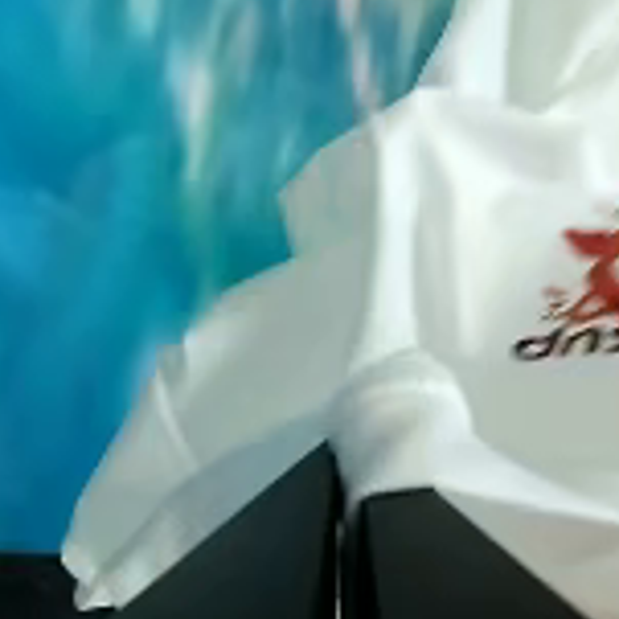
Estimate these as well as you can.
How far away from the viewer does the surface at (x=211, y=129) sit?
34.2 centimeters
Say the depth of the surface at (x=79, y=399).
31.7 centimeters
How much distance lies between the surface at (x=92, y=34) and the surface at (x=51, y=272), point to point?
7.5 centimeters
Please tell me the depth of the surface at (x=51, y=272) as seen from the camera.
31.2 centimeters
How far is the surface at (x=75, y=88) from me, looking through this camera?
30.9 centimeters
